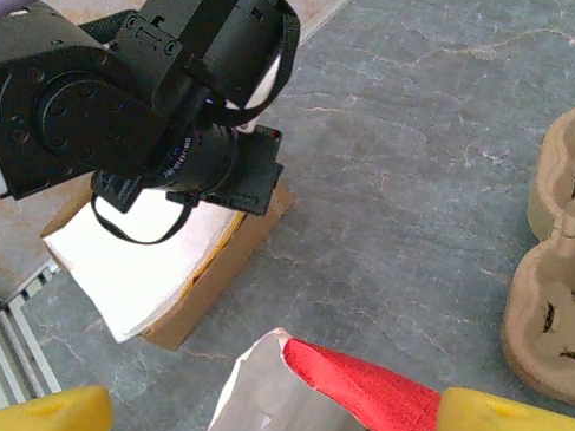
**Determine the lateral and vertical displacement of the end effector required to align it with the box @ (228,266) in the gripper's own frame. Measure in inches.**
Go 1.8in left and 6.3in down.

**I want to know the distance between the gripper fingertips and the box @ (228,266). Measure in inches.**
Close to 14.9in.

